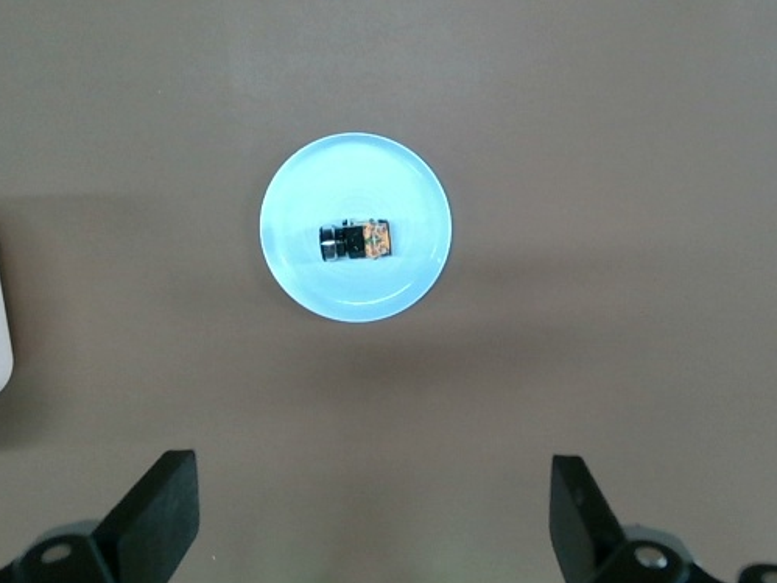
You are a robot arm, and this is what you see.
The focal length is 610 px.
Q1. Would the light blue plate at pixel x=348, y=176 make it through a 10 cm-wide passage?
(A) Yes
(B) No
A1. (B) No

Q2. Distance of the light blue plate at pixel x=348, y=176 from the lens?
(A) 24.2 cm
(B) 58.6 cm
(C) 37.7 cm
(D) 91.2 cm
A2. (B) 58.6 cm

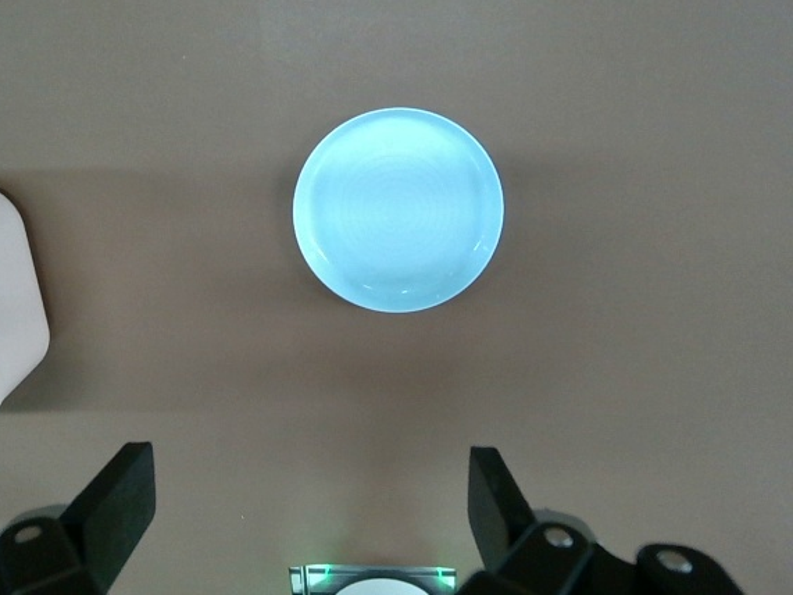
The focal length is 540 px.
Q3. Distance of the light blue plate at pixel x=399, y=192 from the lens?
(A) 47.9 cm
(B) 95.9 cm
(C) 67.8 cm
A3. (A) 47.9 cm

